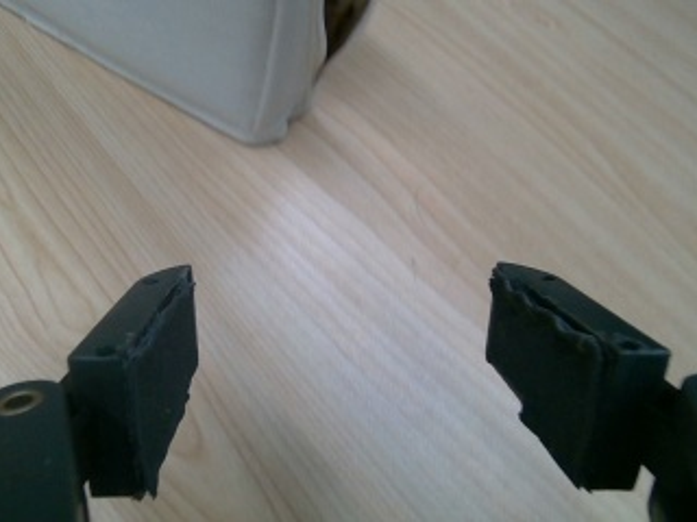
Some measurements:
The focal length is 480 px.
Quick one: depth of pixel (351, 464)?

15 centimetres.

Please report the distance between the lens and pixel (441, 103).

Roughly 24 centimetres.

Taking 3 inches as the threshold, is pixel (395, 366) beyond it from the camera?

yes

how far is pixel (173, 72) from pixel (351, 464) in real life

I'd say 15 centimetres.

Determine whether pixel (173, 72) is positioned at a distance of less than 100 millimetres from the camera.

no

